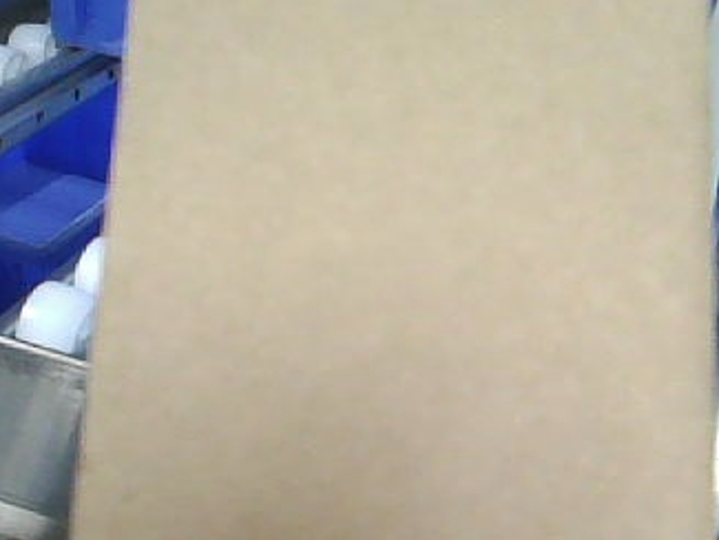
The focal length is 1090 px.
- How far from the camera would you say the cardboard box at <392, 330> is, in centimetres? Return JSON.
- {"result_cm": 8.6}
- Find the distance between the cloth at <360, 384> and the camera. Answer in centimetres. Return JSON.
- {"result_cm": null}
